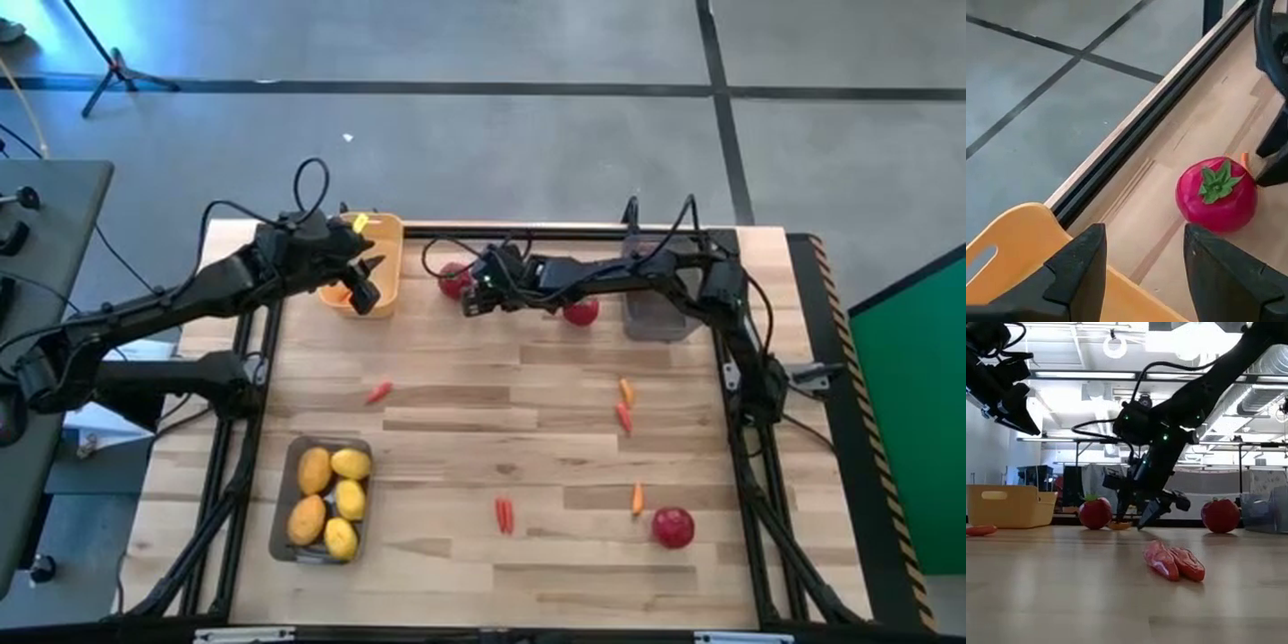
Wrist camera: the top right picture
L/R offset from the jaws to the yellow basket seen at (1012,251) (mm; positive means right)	-102
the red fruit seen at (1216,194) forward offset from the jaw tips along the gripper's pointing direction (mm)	147
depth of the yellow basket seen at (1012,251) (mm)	279
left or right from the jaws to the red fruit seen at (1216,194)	right
